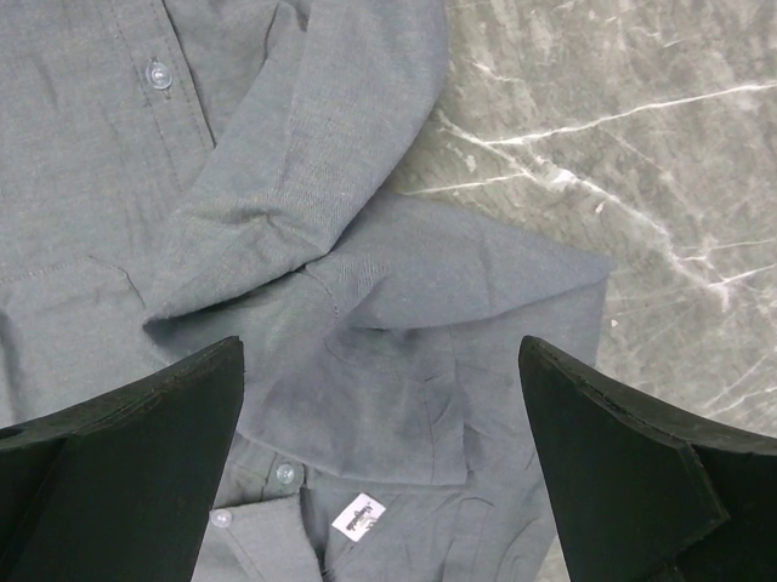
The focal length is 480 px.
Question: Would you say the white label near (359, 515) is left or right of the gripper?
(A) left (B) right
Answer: A

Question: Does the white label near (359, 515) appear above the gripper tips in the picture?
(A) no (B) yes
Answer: A

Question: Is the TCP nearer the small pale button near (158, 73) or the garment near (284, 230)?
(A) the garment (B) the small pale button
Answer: A

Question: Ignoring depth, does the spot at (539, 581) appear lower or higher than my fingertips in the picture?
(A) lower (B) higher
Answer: A

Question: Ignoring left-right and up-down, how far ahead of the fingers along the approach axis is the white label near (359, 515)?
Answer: 0.3 inches

